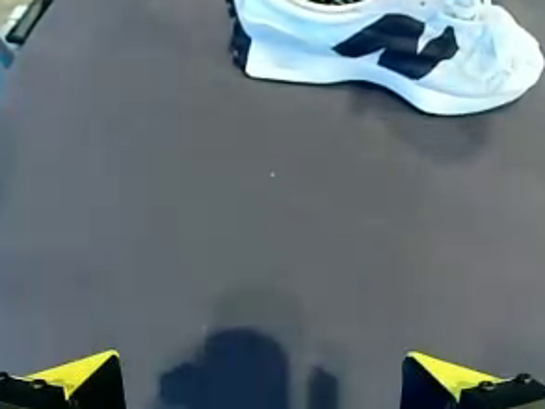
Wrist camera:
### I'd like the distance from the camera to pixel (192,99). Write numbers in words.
thirty-two centimetres

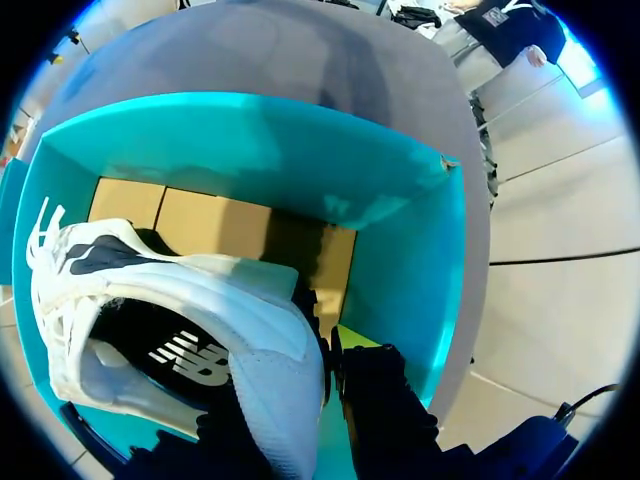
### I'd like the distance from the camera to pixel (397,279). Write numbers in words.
twelve centimetres

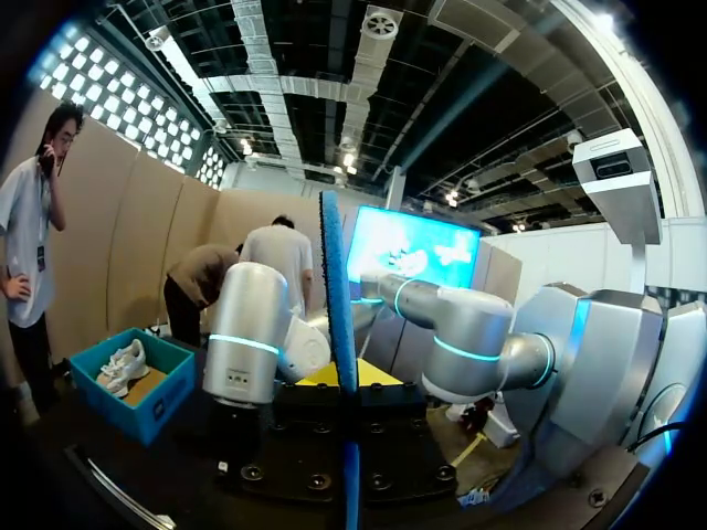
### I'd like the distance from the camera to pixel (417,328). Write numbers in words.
two hundred twenty-two centimetres

